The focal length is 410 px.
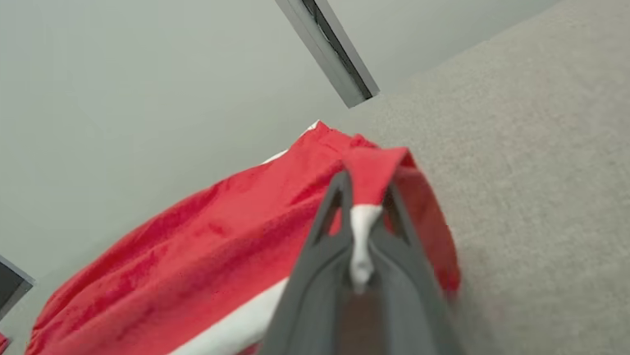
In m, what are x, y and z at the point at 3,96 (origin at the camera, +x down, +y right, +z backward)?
(-0.156, -0.594, -0.822)

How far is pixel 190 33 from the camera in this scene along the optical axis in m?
0.719

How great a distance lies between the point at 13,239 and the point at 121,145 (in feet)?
1.459

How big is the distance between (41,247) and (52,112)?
1.363 feet

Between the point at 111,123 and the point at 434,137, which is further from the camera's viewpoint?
the point at 111,123

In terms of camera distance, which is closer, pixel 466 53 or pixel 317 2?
pixel 466 53

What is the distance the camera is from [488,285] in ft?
0.573

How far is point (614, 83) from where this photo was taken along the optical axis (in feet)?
0.712

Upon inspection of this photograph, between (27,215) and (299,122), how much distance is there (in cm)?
70.1

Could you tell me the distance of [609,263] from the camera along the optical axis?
0.149 metres

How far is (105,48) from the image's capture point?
2.456 ft

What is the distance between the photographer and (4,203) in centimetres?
98.3

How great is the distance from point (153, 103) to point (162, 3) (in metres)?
0.191

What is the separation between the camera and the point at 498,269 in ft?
0.582

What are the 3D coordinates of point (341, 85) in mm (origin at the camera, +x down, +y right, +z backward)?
(-174, 50, -751)

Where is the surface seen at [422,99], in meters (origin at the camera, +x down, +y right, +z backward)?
(-0.070, 0.095, -0.349)

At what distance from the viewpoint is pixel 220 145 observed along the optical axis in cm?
84.1

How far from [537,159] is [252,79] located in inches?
24.42

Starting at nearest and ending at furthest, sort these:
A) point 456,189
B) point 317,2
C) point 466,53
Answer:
point 456,189 → point 466,53 → point 317,2

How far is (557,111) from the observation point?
22.7 cm

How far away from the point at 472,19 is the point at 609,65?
456mm

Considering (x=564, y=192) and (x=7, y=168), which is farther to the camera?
(x=7, y=168)

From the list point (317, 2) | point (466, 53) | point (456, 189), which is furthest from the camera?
point (317, 2)
